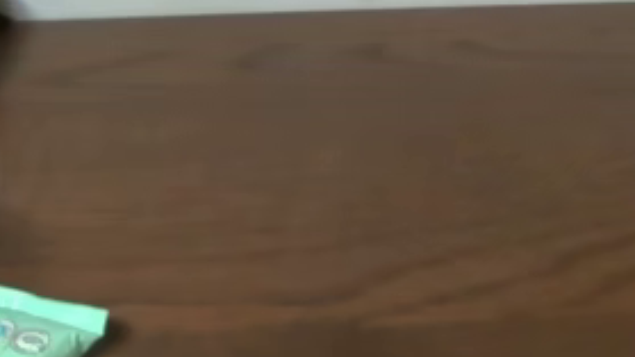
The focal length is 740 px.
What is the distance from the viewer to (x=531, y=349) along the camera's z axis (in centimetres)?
31.0

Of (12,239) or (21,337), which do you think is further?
(12,239)

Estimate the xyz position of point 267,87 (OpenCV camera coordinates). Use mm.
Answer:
(-34, -62, 497)

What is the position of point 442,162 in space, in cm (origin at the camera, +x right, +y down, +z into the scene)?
(7.1, -1.0, 42.2)

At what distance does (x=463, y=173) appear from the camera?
41.3 cm

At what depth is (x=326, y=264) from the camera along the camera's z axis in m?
0.353

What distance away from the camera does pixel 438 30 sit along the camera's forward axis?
1.867ft

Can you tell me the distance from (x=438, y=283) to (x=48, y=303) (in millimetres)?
169

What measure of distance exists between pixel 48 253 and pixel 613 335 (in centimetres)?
25.9

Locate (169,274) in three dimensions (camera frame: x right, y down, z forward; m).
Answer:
(-0.069, 0.044, 0.347)

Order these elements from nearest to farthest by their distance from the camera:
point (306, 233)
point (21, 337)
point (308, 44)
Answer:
point (21, 337) < point (306, 233) < point (308, 44)

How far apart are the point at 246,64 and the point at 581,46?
248mm

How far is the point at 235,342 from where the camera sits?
12.34 inches

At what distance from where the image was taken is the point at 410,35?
1.842 ft

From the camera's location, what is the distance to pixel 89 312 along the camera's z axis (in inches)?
11.70

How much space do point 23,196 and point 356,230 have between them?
179 millimetres

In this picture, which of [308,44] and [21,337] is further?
[308,44]

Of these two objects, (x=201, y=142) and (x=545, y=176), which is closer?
(x=545, y=176)

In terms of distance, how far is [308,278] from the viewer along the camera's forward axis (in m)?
0.344

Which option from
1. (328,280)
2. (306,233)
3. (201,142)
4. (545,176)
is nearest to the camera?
(328,280)

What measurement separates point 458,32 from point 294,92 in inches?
6.07

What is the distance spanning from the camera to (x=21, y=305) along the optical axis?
0.298 meters

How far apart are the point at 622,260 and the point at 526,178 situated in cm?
7.3
